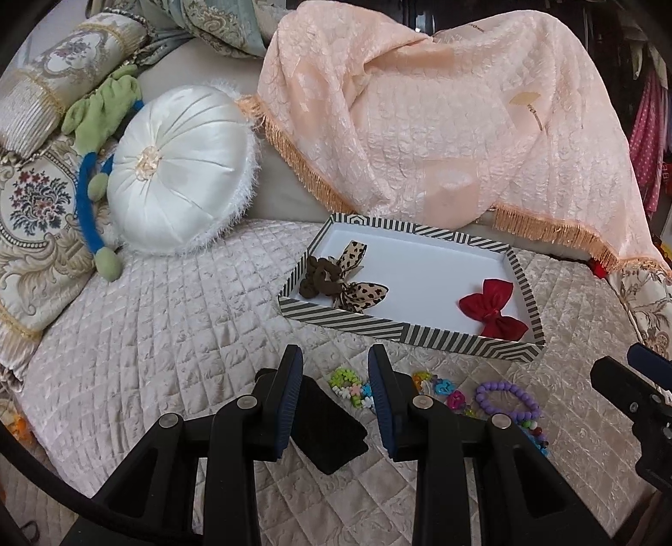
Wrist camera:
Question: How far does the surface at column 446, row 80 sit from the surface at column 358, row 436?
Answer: 24.0 inches

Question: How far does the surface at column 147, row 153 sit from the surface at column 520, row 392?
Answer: 27.7 inches

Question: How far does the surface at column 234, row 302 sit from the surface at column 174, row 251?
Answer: 7.8 inches

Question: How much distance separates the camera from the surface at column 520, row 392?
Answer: 8.6 inches

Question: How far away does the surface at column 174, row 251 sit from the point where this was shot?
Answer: 16.9 inches

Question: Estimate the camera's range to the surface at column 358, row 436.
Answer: 7.5 inches

